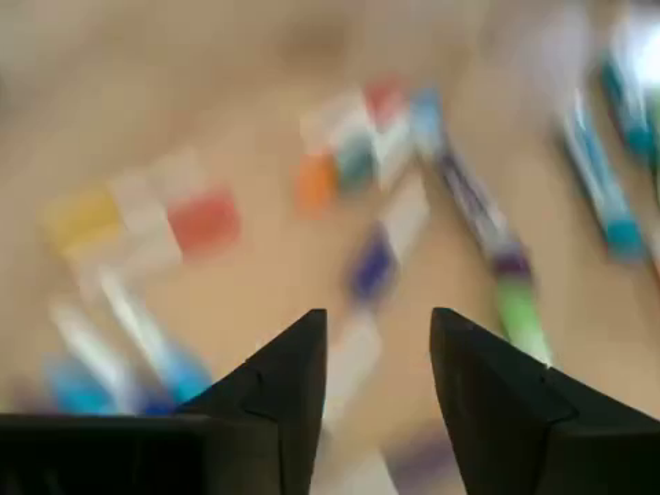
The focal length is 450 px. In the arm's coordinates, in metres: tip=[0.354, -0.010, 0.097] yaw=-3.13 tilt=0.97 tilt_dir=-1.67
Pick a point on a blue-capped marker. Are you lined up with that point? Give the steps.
Blue-capped marker: pixel (619, 226)
Going straight down, the gripper lands at: (310, 429)
Gap right in the image ≈ 0.186 m
Gap up in the image ≈ 0.122 m
Image right, in the arm's axes = (cos(yaw), sin(yaw)) = (cos(-3.13), sin(-3.13)) = (-1.000, -0.012)
Image up, in the arm's axes = (-sin(yaw), cos(yaw)) = (0.012, -1.000)
Move = gap right × image right + gap up × image up = 0.186 × (-1.000, -0.012) + 0.122 × (0.012, -1.000) = (-0.185, -0.124) m
Goal = tip + move = (0.354, -0.010) + (-0.185, -0.124) = (0.169, -0.134) m
Length of the move = √((-0.185)² + (-0.124)²) = 0.223 m
Lined up (within 0.02 m)? 0.223 ≥ 0.02, so no
